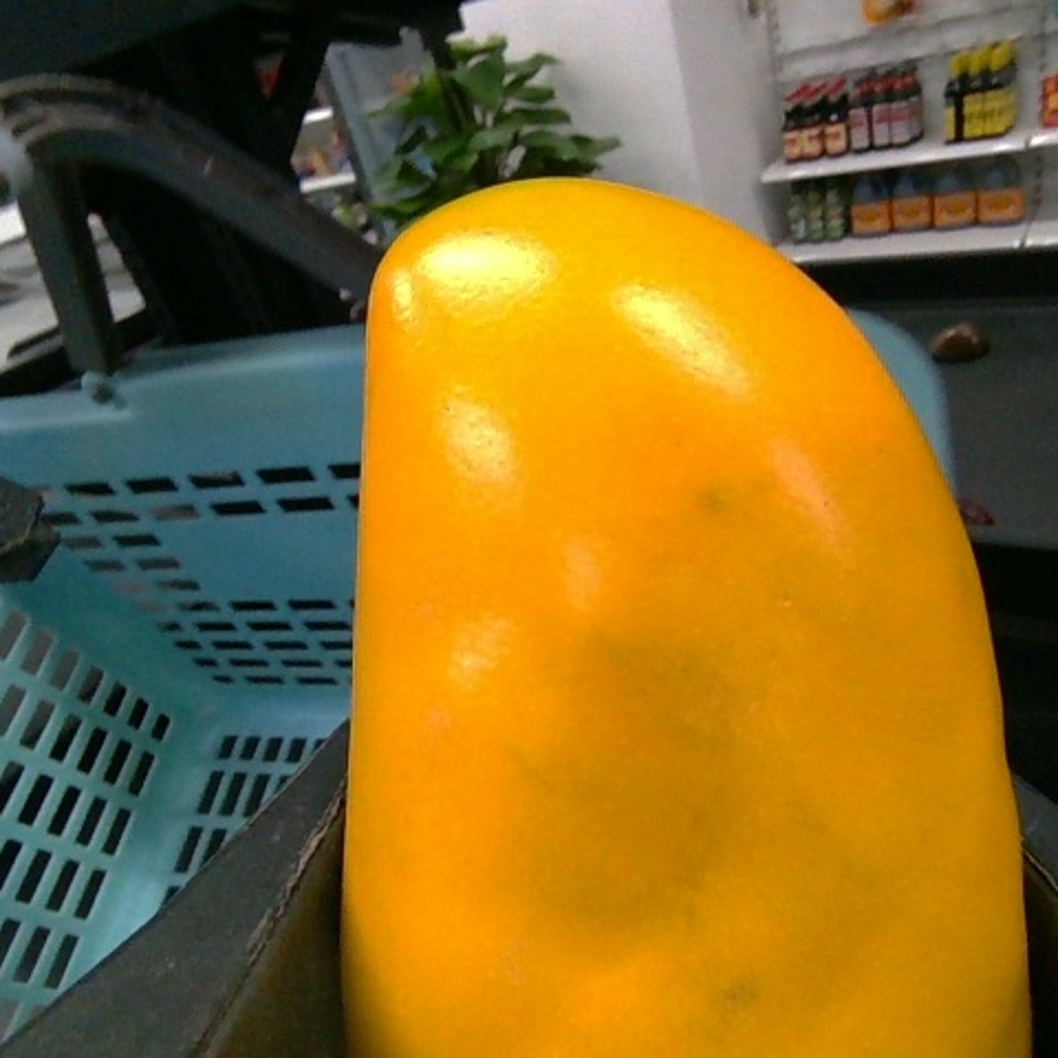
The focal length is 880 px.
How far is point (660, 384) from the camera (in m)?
0.068
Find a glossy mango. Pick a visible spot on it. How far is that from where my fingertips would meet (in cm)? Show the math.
Where the fingertips would meet: at (648, 736), depth ~ 10.0 cm
Glossy mango: at (684, 810), depth ~ 6.5 cm
Forward = object depth - fingertip depth = 6.5 - 10.0 = -3.5 cm
Right of the fingertips ~ 0.0 cm
Down from the fingertips ~ -0.3 cm
Straight-line distance = sqrt(forward**2 + right**2 + down**2) = sqrt((-3.5)**2 + 0.0**2 + (-0.3)**2) = 3.5 cm
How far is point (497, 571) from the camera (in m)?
0.067
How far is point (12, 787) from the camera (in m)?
0.381
